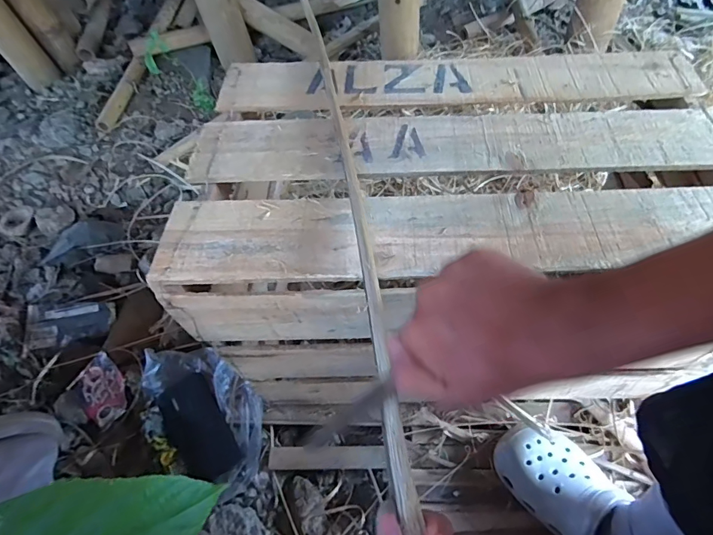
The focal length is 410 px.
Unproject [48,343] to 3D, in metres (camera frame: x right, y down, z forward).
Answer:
(-0.525, 0.131, 0.770)

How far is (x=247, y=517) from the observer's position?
2.018ft

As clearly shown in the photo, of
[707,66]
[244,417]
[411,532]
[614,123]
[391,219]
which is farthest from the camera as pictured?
[707,66]

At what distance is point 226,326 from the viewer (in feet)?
1.463

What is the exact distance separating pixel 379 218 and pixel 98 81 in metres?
1.088

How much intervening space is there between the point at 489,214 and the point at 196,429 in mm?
559

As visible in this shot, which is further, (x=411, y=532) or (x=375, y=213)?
(x=375, y=213)

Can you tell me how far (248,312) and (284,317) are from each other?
0.112 ft

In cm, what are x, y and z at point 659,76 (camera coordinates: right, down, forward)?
(37.2, -23.3, 47.3)

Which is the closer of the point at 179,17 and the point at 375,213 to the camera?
the point at 375,213

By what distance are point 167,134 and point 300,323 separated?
85.0cm

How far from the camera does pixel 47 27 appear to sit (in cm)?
108.7

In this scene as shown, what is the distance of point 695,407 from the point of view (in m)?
0.325

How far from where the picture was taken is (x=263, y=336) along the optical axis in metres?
0.456

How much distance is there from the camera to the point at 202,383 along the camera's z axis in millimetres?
704

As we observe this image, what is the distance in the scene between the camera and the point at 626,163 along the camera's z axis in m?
0.402

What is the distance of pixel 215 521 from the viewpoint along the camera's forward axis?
2.014 feet

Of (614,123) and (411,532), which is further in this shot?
(614,123)

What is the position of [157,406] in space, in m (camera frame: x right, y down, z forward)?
(-0.311, 0.219, 0.692)

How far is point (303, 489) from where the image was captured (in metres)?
0.636

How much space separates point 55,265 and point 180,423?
17.65 inches

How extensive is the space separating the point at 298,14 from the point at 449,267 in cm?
121.8

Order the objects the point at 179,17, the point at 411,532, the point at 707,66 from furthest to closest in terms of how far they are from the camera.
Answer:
the point at 179,17 → the point at 707,66 → the point at 411,532
